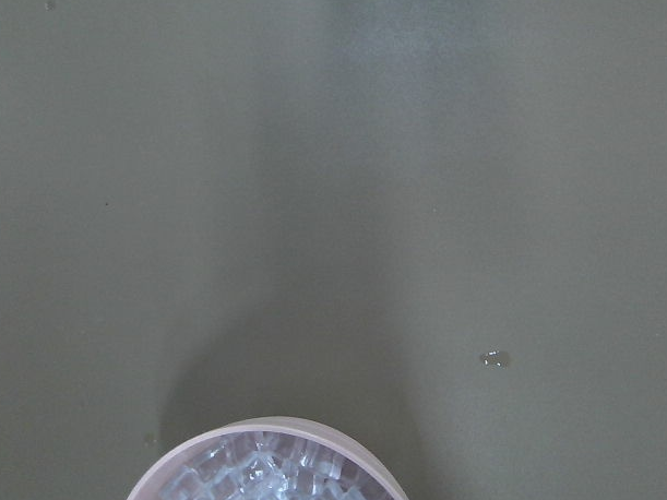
Based on this photo, what's the distance between the ice at x=271, y=483 and the spot at pixel x=42, y=129? Report lengths in inches. Leave out the unit. Answer: 13.1
The spot at pixel x=457, y=18 vs the spot at pixel x=11, y=324: is the first one nearer the camera? Answer: yes
how far away is the ice at x=271, y=483 from the camera in this shot
Report lengths in inches. Leave out the unit. Answer: 12.9
How far does the spot at pixel x=28, y=7 lie from the point of view of this shot? Report lengths in inches. Leave out the unit. Answer: 16.4
How far back from the lens is the spot at pixel x=126, y=329? Report lengths in inches. Leave out the unit. Answer: 15.9
Give me the range from the camera to the spot at pixel x=207, y=257. Report lengths in inches. Leave out the unit. Answer: 15.5
Distance, the spot at pixel x=126, y=329 to the spot at pixel x=109, y=240? Report lengths in inches. Leave out the unit. Answer: 2.8
